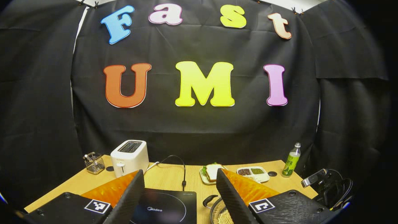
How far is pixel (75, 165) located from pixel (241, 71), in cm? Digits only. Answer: 125.9
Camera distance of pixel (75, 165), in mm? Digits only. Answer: 614
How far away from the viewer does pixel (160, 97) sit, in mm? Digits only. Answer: 765
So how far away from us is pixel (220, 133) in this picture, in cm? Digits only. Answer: 79.9
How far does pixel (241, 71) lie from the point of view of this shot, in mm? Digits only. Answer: 796
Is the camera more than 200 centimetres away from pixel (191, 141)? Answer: No
